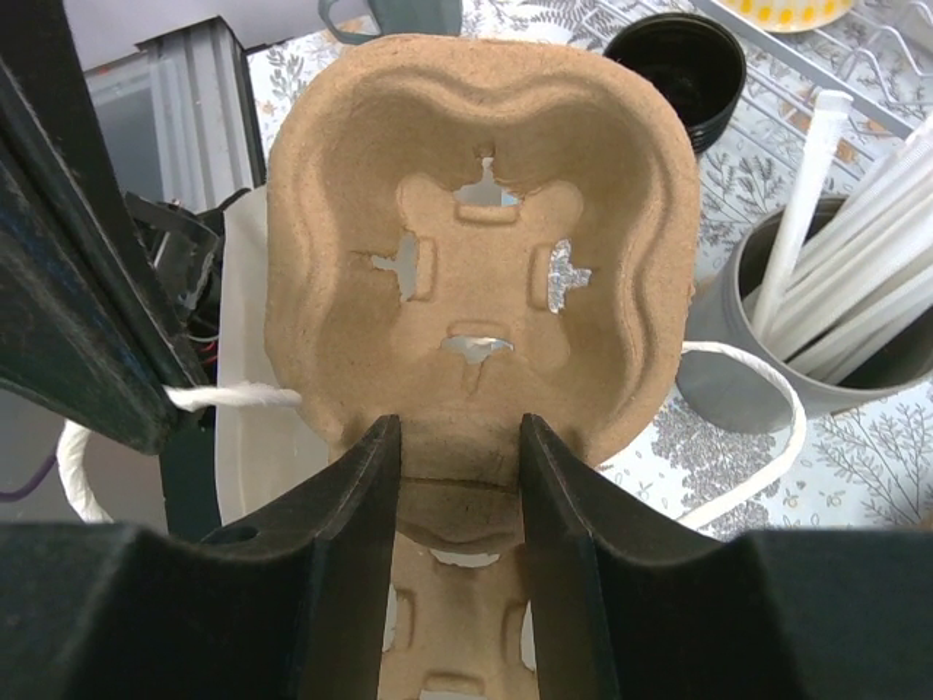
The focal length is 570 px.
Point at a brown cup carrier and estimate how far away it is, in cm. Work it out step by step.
Pixel: (397, 127)
Edges: (274, 365), (674, 373)
Size in pixels = √((674 − 274)² + (373 − 365)²) = 400 px
True size ≈ 10.0 cm
Distance = focal length × true size ÷ size in pixels = 570 × 10.0 ÷ 400 = 14.2 cm
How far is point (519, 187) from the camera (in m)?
0.168
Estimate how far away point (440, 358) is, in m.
0.179
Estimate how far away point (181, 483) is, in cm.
46.8
